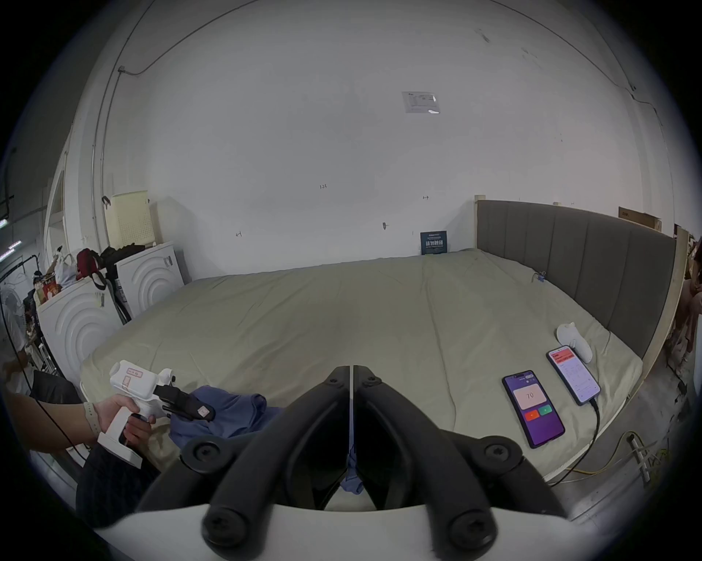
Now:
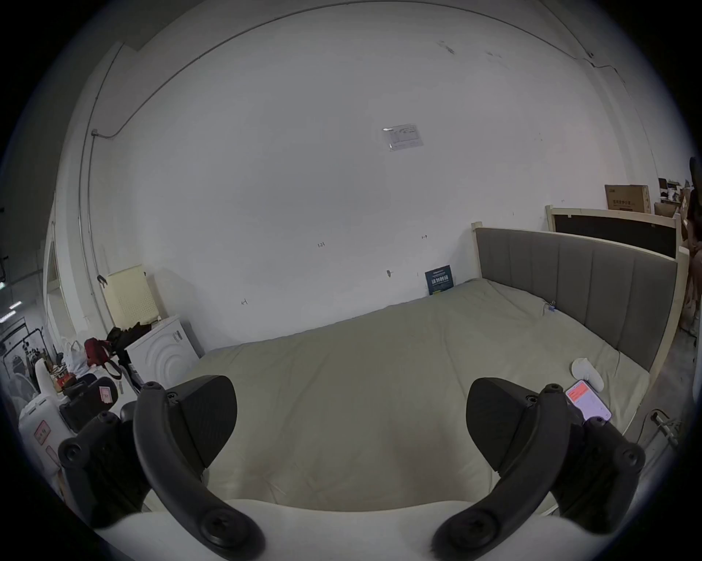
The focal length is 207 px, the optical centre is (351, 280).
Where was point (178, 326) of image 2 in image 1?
[170, 252]
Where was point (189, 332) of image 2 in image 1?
[181, 260]
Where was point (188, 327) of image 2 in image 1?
[180, 255]
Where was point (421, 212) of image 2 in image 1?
[426, 173]
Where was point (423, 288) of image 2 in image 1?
[416, 248]
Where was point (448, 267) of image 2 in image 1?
[444, 233]
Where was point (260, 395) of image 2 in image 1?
[231, 311]
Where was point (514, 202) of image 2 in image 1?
[522, 188]
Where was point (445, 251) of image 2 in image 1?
[443, 216]
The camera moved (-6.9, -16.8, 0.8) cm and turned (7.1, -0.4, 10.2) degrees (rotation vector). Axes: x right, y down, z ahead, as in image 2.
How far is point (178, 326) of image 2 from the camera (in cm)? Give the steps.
In image 1: (170, 252)
Lens distortion: too large to triangulate
Depth by eye ≈ 119.8 cm
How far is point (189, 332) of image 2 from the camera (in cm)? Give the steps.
In image 1: (181, 260)
Lens distortion: too large to triangulate
Depth by eye ≈ 139.8 cm
